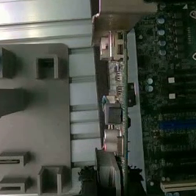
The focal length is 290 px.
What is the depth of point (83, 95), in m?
0.40
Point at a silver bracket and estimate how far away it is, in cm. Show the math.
Pixel: (118, 16)
Endpoints: (99, 9), (156, 11)
Apparent span = √((156 - 99)² + (11 - 9)²) = 57 px
Actual span ≈ 2.4 cm
Depth = focal length · actual span / apparent span = 290 · 2.4 / 57 = 12.2 cm
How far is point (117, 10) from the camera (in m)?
0.12
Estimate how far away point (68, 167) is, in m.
0.40
